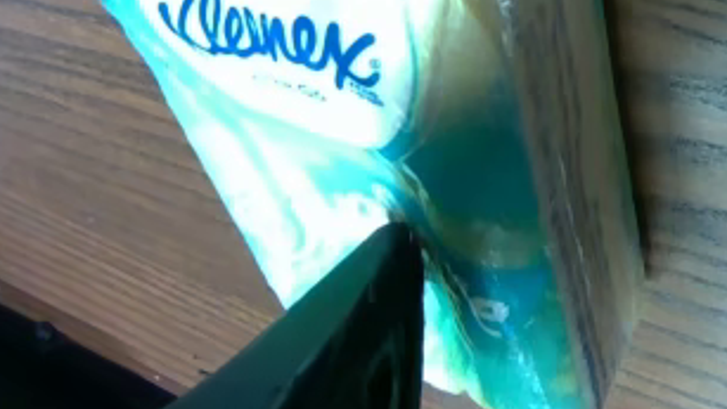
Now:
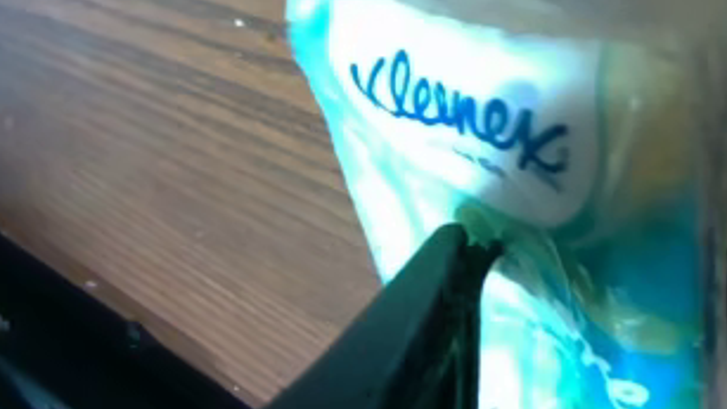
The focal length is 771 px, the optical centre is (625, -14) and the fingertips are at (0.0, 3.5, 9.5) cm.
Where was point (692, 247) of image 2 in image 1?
[521, 146]
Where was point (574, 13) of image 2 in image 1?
out of view
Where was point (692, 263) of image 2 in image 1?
[524, 164]
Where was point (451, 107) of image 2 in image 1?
[262, 34]
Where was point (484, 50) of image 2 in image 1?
out of view
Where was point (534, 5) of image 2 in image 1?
out of view
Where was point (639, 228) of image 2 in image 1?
[462, 131]
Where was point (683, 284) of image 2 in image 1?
[519, 188]
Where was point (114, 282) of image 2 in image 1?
[15, 283]
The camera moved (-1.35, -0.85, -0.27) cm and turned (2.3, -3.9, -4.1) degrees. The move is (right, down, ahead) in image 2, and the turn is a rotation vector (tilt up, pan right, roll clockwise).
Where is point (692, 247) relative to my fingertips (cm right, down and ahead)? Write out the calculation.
Match in image 1: (521, 146)
Lens distortion: small
Corrected for the turn = (521, 146) rotated by (-2.3, 3.9, 4.1) degrees = (561, 171)
Disparity in x = 561 - 692 = -131 px
Pixels from centre = 561 - 625 = -64 px
Depth = (focal length * move right - pixels from centre * move ahead) / disparity = (771 * (-1.35) - (-64) * (-0.27)) / (-131) = (-1040.85 - 17.28) / (-131) = -1058.13 / (-131) = 8.1 cm
Right of the camera = (x - centre x) * depth / focal length = (692 - 625) * 8.1 / 771 = 0.7 cm
Down from the camera = (y - centre y) * depth / focal length = (247 - (-14)) * 8.1 / 771 = 2.7 cm
From the fingertips = (right, down, depth) - fingertips = (0.7, 2.7, 8.1) - (0.0, 3.5, 9.5) = (0.7, -0.8, -1.4) cm
Between the fingers? maybe
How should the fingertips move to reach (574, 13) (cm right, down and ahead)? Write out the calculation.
Match in image 1: out of view, so can't triangulate
Depth by eye ~ 7.9 cm
Right of the camera = (x - centre x) * depth / focal length = (574 - 625) * 7.9 / 771 = -0.5 cm
Down from the camera = (y - centre y) * depth / focal length = (13 - (-14)) * 7.9 / 771 = 0.3 cm
From the fingertips = (right, down, depth) - fingertips = (-0.5, 0.3, 7.9) - (0.0, 3.5, 9.5) = (-0.5, -3.2, -1.6) cm
Between the fingers? no
